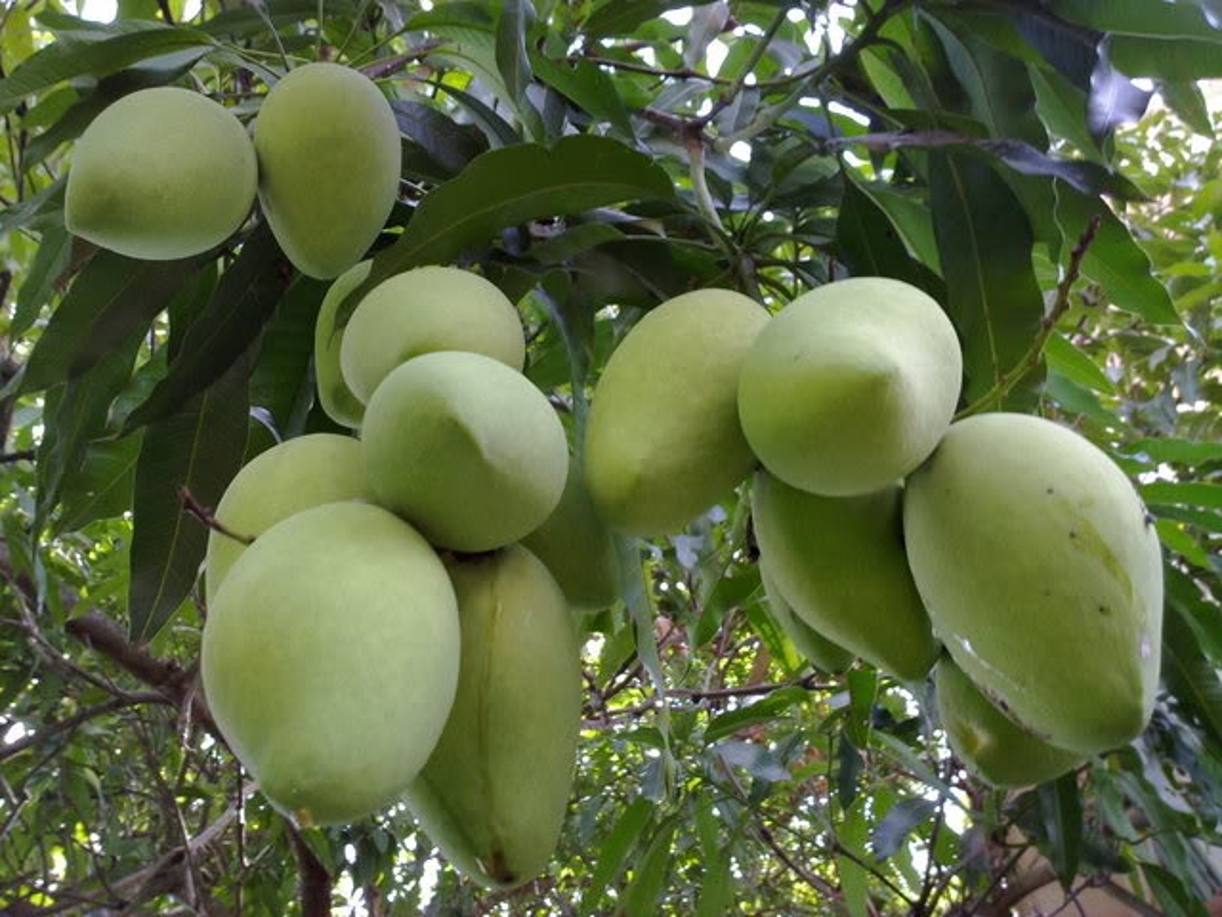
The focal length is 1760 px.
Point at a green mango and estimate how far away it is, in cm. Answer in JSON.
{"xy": [506, 725], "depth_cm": 60.7}
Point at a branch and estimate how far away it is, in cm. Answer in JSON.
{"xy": [1043, 325], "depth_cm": 69.0}
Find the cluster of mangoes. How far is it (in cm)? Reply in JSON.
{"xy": [894, 512], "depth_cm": 66.2}
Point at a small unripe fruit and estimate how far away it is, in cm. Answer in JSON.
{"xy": [1041, 575], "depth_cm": 59.1}
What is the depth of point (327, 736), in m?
0.54
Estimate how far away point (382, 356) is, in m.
0.67
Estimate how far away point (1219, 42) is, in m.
0.80
